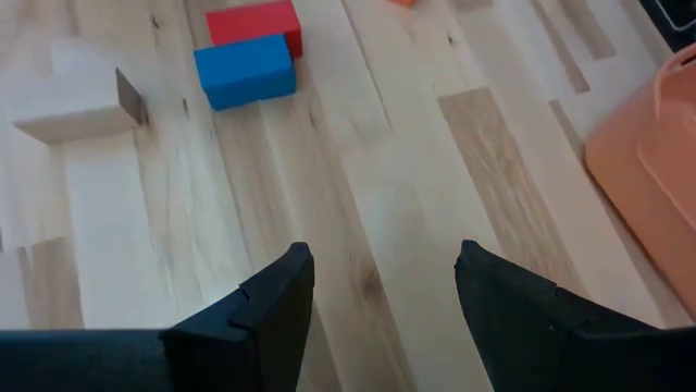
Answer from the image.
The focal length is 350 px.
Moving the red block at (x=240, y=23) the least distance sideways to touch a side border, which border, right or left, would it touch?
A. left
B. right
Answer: A
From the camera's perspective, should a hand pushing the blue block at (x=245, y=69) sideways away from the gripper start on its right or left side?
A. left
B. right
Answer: B
